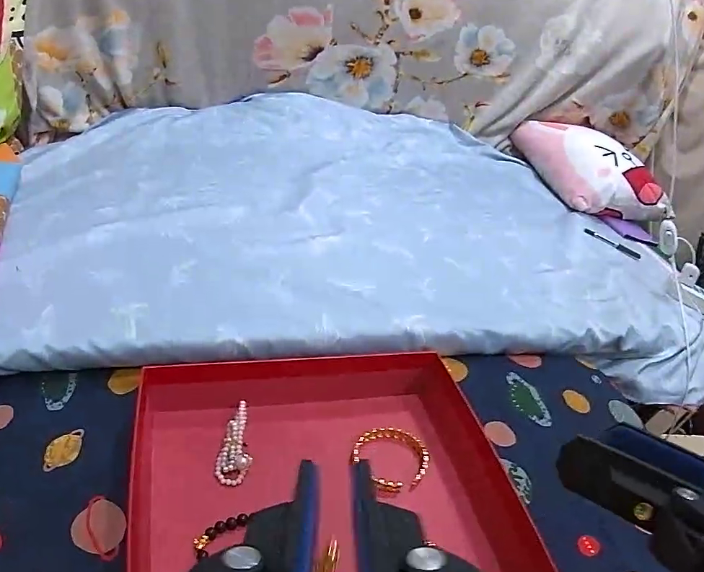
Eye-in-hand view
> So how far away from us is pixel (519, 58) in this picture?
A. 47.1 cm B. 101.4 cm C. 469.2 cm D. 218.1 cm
B. 101.4 cm
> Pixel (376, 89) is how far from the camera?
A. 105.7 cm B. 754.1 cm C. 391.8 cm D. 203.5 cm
A. 105.7 cm
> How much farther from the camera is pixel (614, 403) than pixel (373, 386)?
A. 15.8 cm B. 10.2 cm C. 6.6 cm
C. 6.6 cm
